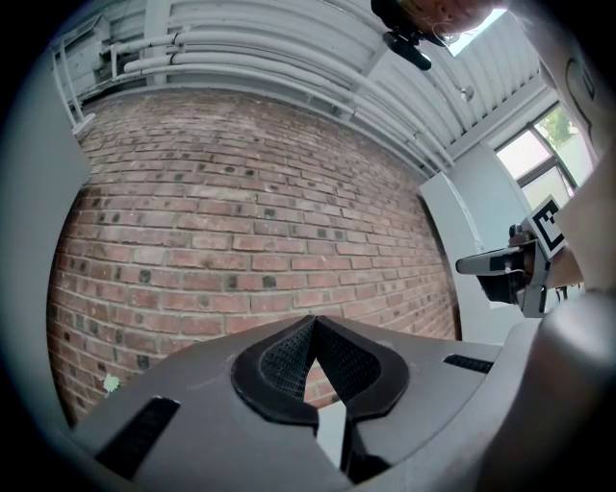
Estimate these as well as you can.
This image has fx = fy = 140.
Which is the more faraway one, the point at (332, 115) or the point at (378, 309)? the point at (332, 115)
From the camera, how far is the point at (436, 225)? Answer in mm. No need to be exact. 997 millimeters
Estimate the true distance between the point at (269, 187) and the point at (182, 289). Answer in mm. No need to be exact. 438 millimeters
